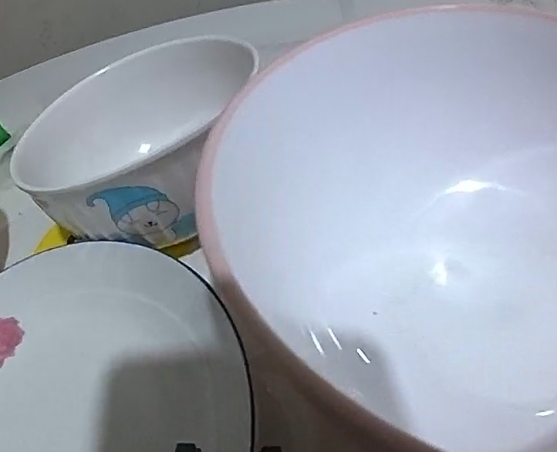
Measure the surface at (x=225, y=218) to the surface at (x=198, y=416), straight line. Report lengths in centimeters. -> Looks like 6.9 cm.
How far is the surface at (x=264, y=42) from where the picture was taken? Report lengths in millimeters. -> I'd say 355 mm.
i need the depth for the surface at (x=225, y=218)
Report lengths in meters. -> It's 0.092 m away.
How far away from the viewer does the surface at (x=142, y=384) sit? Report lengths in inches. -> Approximately 5.7 in.
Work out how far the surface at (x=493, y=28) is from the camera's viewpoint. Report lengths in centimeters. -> Approximately 13.5 cm.
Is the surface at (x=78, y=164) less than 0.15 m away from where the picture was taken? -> no
